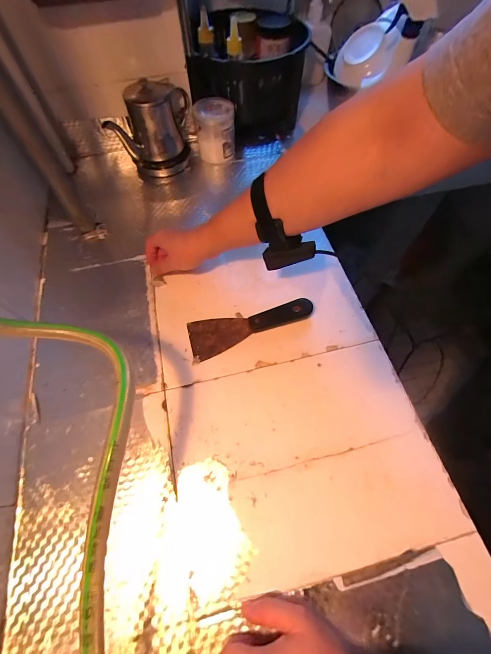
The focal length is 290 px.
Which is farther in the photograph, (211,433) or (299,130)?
(299,130)

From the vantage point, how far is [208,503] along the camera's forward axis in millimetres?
350

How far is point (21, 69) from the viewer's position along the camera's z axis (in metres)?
0.50

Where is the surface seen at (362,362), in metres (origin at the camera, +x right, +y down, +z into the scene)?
(0.173, 0.052, 0.429)

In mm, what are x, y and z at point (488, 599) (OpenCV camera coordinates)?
(254, 285, 302)

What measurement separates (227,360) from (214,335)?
44mm

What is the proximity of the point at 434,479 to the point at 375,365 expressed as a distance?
0.15 m

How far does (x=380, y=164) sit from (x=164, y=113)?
483 mm

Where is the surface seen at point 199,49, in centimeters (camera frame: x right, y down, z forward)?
(-9.6, -57.8, 60.0)

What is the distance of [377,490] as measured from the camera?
0.35 m

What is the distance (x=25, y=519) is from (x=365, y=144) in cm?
53.8

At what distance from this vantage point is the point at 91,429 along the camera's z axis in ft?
1.27

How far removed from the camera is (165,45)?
1.973 feet

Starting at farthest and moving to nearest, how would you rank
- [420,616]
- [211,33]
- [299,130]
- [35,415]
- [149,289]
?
[299,130] → [211,33] → [149,289] → [35,415] → [420,616]

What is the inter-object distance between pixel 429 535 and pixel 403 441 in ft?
0.33

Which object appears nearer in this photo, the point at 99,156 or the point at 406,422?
the point at 406,422

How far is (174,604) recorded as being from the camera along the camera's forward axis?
0.31 meters

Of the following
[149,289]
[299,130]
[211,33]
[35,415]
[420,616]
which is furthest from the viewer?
[299,130]

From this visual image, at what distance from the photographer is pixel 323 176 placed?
0.29 meters

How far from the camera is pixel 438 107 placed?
208mm

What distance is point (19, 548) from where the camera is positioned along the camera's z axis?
32.5 cm

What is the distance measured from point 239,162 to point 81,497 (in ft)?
2.25

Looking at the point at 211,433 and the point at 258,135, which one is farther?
the point at 258,135
